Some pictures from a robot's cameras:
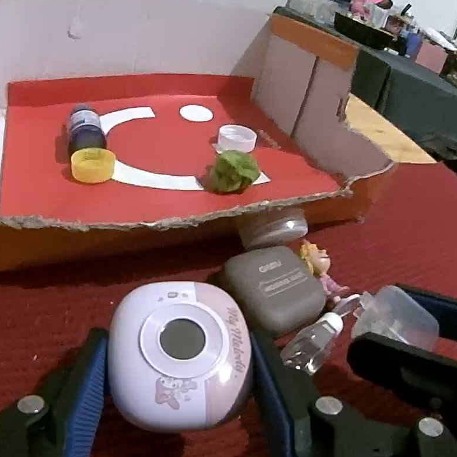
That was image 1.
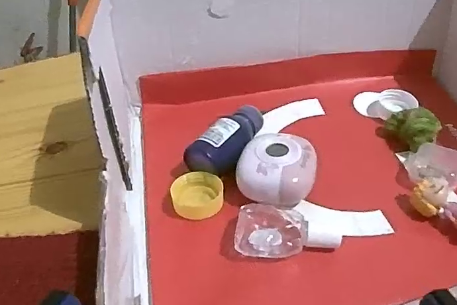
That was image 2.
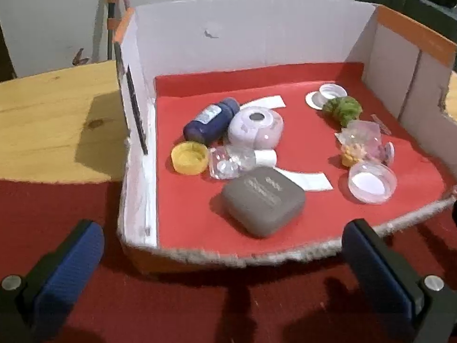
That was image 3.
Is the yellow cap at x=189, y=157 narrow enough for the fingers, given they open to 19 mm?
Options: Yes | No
No
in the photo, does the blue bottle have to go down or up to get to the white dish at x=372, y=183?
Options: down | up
down
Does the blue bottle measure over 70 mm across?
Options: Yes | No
No
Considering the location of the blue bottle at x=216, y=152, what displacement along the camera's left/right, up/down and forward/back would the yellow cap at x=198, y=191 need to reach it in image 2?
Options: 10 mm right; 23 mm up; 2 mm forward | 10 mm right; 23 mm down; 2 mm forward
10 mm right; 23 mm up; 2 mm forward
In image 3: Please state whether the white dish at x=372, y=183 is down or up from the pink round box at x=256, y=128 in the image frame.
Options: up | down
down
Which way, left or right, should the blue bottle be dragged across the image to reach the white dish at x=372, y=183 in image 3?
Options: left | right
right
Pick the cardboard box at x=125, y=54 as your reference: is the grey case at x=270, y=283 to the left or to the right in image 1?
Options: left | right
right
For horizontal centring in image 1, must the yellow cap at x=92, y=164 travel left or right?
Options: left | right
right
